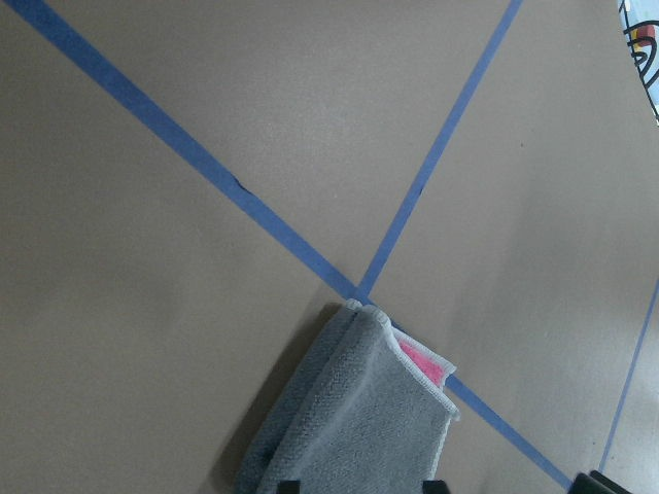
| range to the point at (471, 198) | 0.34 m |
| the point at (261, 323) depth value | 0.24 m |
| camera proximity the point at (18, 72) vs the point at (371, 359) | the point at (18, 72) |
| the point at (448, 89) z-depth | 0.32 m |
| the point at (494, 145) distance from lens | 0.35 m |
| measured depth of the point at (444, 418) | 0.29 m |
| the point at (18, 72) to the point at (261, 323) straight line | 0.14 m |
